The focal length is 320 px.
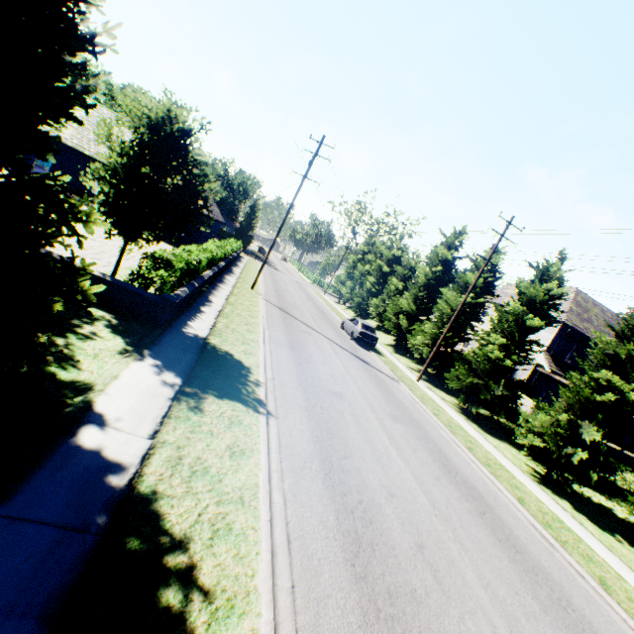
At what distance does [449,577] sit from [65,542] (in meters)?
6.09

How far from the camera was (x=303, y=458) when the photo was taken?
7082mm

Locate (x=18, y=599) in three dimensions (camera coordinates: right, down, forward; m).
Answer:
(-2.65, 2.51, 2.82)

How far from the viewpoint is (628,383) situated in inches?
497

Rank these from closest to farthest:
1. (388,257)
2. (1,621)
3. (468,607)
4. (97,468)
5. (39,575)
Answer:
(1,621) → (39,575) → (97,468) → (468,607) → (388,257)

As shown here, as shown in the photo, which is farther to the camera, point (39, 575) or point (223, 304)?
point (223, 304)

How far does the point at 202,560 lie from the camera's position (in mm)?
3879

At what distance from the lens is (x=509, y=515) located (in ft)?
30.7

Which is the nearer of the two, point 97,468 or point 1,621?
point 1,621

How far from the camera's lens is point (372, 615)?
4.39 metres

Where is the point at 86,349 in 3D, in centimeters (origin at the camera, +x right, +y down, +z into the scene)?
(-507, 71, 698)

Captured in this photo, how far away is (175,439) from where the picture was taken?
219 inches

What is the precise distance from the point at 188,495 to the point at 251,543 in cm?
112

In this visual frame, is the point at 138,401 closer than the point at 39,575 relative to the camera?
No

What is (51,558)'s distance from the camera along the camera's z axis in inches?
126

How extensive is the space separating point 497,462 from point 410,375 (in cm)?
913

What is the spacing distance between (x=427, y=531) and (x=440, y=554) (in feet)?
1.66

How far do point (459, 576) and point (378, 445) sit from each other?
381 centimetres

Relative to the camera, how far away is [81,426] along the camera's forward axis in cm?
488

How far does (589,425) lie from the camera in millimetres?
12781

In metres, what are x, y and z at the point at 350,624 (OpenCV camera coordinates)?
(0.43, 4.01, 4.13)

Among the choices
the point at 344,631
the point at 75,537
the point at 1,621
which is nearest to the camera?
the point at 1,621

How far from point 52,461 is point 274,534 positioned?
10.6ft
